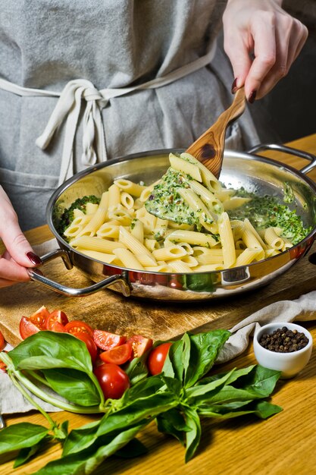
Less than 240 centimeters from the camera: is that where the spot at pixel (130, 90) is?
Yes
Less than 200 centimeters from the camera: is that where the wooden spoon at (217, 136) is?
Yes
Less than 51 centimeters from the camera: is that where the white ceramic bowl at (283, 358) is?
No
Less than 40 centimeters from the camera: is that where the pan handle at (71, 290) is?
No
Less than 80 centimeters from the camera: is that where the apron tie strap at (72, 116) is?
No
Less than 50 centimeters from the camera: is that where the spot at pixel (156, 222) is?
No
